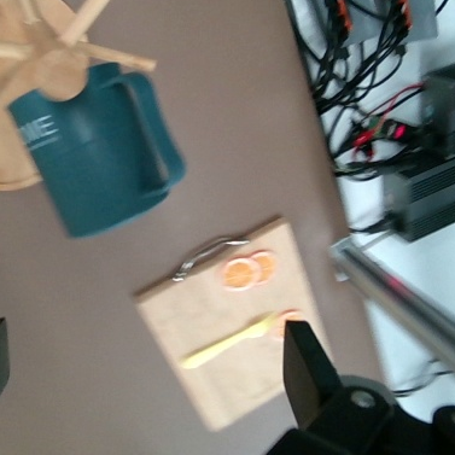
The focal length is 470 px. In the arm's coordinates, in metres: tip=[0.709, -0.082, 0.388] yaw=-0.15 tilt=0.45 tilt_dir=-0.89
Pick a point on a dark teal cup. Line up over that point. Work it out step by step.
Dark teal cup: at (103, 161)
Spot straight below the gripper: (82, 196)
Gap right in the image ≈ 0.014 m
Gap up in the image ≈ 0.021 m
Image right, in the arm's axes = (cos(yaw), sin(yaw)) = (cos(-0.15), sin(-0.15)) = (0.989, -0.149)
Image up, in the arm's axes = (-sin(yaw), cos(yaw)) = (0.149, 0.989)
Move = gap right × image right + gap up × image up = 0.014 × (0.989, -0.149) + 0.021 × (0.149, 0.989) = (0.017, 0.019) m
New position = tip + move = (0.709, -0.082) + (0.017, 0.019) = (0.726, -0.063) m
Length of the move = √(0.017² + 0.019²) = 0.025 m
Lined up to begin with (within 0.02 m)? 0.025 ≥ 0.02, so no
